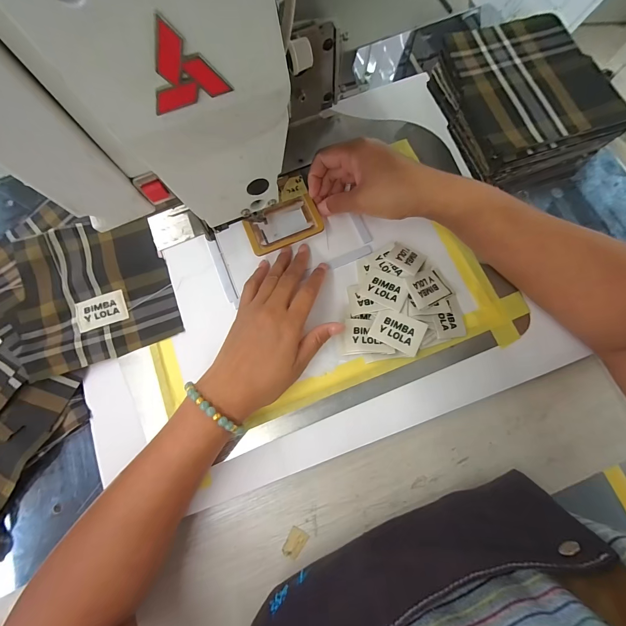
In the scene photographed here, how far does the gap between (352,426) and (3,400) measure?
0.339m

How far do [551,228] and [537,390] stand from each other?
162mm

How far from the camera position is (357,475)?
0.287 m

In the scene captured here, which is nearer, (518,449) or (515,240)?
(515,240)

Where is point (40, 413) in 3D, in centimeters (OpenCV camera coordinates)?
(-26.5, 9.7, 28.4)

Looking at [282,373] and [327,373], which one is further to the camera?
[327,373]

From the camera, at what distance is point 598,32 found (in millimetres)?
416

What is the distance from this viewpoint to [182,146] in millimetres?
159

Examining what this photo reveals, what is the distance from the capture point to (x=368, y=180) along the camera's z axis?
10.54 inches

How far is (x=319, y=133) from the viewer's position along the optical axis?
33.4 centimetres

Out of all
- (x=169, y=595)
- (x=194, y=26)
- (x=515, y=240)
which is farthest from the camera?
(x=169, y=595)

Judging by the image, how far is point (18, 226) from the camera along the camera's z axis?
34.7cm

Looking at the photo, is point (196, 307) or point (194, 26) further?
point (196, 307)

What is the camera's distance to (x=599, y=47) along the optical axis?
0.423 meters

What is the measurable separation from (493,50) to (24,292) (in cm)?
57.8

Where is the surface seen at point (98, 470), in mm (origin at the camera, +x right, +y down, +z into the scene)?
(-209, 153, 285)

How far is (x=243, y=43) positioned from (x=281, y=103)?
0.033 metres

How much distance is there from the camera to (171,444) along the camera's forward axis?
9.34 inches

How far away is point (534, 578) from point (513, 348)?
0.185 m

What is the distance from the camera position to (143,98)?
0.436 feet

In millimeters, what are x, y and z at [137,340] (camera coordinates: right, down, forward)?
(-187, 30, 311)

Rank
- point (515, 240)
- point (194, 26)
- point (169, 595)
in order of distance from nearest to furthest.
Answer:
point (194, 26)
point (515, 240)
point (169, 595)

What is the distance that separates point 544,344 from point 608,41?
1.563 feet
